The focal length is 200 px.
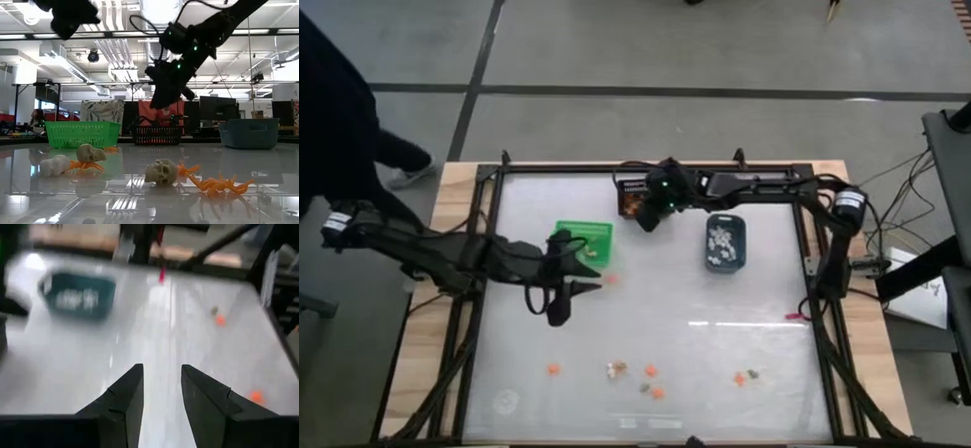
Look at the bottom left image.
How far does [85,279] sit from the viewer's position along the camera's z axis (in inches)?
18.29

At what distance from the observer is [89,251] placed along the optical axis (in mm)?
618

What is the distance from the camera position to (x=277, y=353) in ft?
1.446

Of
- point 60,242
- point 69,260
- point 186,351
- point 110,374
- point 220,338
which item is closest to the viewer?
point 110,374

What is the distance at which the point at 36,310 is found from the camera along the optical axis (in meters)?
0.437

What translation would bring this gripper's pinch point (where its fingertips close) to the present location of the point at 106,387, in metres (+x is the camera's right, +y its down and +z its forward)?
(-0.080, 0.067, 0.225)

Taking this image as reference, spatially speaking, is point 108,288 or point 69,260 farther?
point 69,260

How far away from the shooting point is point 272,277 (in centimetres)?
55.6

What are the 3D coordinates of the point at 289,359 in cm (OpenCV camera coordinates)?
(30.0, 5.0, 43.4)

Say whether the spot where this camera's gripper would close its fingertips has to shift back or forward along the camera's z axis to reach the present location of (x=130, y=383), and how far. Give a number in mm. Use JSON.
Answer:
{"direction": "back", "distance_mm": 29}

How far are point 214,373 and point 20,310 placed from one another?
1.078 feet

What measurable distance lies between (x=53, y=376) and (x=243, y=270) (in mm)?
621

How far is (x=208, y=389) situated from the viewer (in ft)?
0.250

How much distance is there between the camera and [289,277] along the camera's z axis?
2.101 feet

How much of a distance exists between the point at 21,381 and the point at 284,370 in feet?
1.610

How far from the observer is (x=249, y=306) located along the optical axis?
54.4 centimetres

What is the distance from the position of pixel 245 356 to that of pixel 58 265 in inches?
21.06

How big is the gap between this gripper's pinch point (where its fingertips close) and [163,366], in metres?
0.273

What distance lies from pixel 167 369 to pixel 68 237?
57.3 cm

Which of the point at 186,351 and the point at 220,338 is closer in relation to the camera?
the point at 186,351

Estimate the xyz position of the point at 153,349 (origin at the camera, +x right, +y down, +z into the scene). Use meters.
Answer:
(0.009, 0.027, 0.404)

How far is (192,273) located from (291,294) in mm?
311

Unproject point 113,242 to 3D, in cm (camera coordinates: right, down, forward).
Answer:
(-12.2, -31.6, 67.7)

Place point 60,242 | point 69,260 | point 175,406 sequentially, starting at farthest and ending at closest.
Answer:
1. point 60,242
2. point 69,260
3. point 175,406

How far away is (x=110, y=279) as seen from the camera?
45.1cm

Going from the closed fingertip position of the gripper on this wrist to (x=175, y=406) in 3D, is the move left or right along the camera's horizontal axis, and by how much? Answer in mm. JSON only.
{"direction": "right", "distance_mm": 34}

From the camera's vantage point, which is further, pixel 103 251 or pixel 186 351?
pixel 103 251
